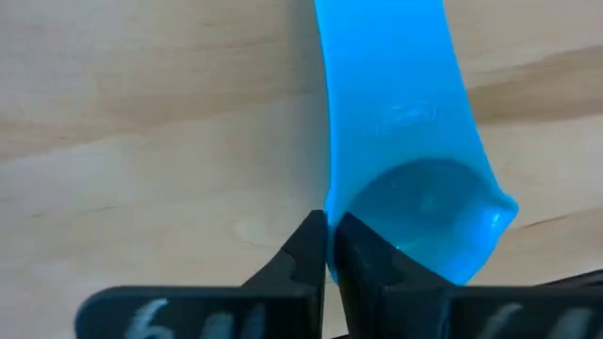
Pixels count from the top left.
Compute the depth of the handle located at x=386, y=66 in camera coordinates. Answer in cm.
around 8.3 centimetres
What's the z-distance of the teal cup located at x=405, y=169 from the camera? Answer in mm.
around 97 millimetres
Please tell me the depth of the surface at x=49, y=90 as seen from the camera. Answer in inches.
around 3.8 inches
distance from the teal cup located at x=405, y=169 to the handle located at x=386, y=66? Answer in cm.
around 3.3 centimetres
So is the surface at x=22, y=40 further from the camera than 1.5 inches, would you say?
yep
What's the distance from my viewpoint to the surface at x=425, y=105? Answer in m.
around 0.087 metres
